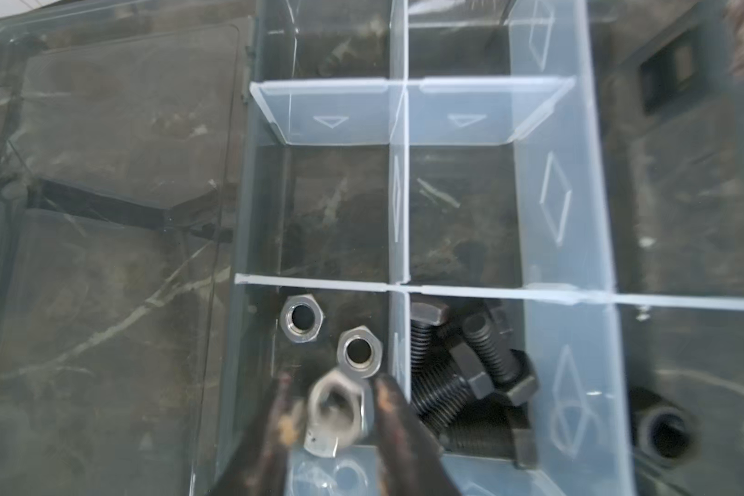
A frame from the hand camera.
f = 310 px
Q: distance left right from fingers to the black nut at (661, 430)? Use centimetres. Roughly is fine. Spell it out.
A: fourteen centimetres to the right
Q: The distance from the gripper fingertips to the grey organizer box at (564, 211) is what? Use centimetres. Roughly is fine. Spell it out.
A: eleven centimetres
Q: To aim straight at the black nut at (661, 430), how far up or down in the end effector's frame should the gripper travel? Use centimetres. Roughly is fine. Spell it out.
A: four centimetres down
